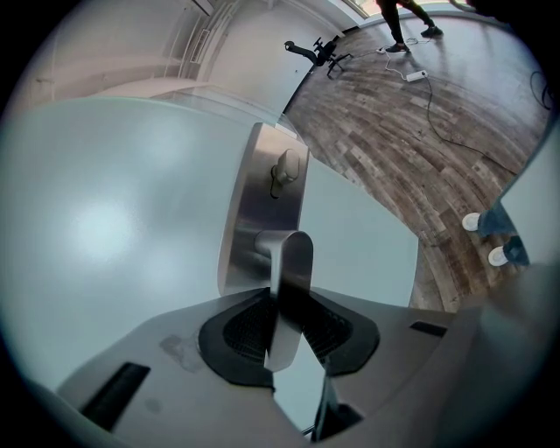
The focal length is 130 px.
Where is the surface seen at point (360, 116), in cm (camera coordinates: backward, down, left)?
(-117.8, -126.9, -91.9)

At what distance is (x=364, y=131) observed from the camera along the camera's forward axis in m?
1.120

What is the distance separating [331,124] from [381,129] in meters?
0.885

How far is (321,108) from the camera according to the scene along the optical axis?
1903mm

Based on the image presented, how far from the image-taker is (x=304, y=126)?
2.300 metres

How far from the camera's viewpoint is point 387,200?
874mm

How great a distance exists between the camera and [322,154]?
1677 mm

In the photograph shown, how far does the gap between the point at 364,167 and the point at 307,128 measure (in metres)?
1.727

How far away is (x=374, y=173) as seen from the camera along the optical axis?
3.289ft

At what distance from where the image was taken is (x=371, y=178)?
1020 millimetres

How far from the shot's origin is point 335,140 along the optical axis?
1493 mm

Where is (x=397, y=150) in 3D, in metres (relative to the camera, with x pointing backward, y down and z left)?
(-0.816, -0.613, -0.967)

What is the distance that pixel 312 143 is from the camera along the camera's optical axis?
76.45 inches

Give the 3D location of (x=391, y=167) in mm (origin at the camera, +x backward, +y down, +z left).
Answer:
(-865, -468, -904)
